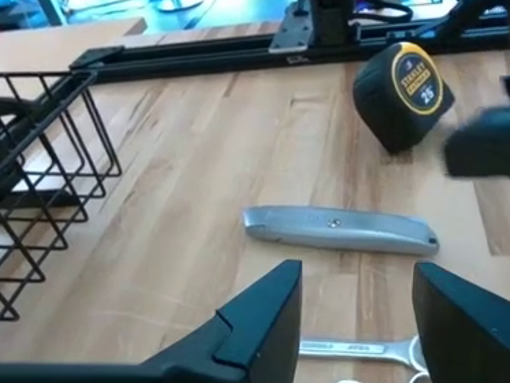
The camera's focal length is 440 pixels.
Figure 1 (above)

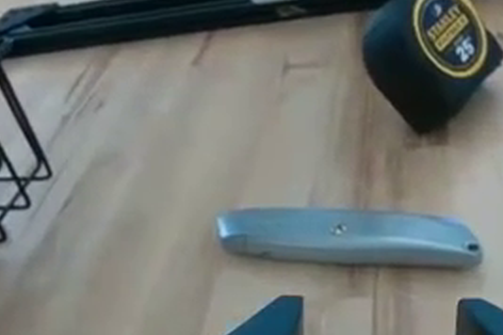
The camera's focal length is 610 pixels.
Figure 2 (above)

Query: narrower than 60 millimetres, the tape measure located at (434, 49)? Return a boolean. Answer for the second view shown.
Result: false
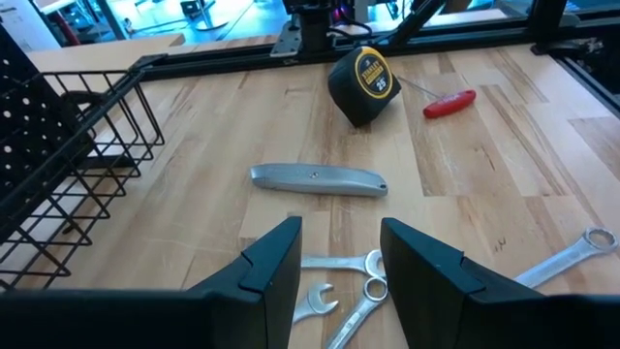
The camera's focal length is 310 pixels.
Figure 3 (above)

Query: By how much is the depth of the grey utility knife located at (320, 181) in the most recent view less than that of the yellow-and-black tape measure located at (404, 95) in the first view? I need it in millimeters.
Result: 50 millimetres
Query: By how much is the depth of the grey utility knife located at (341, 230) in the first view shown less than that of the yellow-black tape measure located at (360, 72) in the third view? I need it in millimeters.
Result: 50 millimetres
